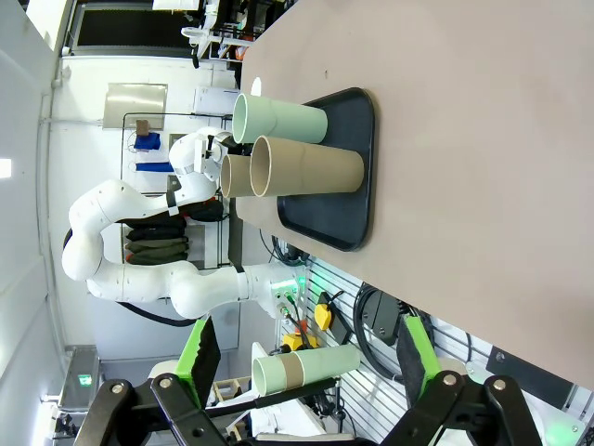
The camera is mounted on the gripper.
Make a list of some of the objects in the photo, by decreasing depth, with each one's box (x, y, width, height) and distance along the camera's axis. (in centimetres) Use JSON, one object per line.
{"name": "blue cloth", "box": [136, 163, 38, 10], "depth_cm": 398.5}
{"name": "blue cloth", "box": [134, 132, 27, 18], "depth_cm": 383.9}
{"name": "silver metal panel", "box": [103, 84, 64, 46], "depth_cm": 368.2}
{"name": "green exit sign", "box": [78, 374, 15, 13], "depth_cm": 348.4}
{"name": "silver metal panel", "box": [278, 258, 316, 184], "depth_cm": 71.4}
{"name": "black tray", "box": [278, 87, 97, 164], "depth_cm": 57.0}
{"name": "brown cup", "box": [250, 136, 114, 61], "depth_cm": 42.7}

